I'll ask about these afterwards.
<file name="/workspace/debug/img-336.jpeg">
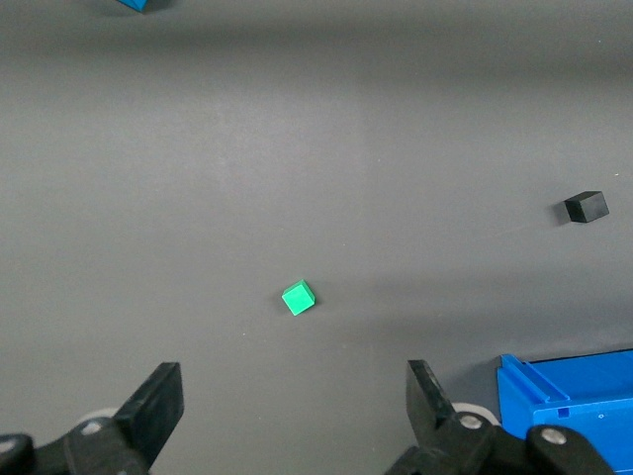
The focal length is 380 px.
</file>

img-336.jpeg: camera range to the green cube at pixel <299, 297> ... 569mm
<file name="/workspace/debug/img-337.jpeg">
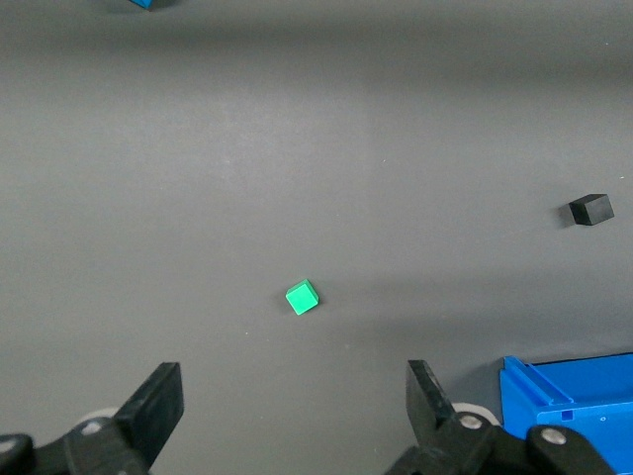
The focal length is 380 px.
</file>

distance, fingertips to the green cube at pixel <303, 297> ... 405mm
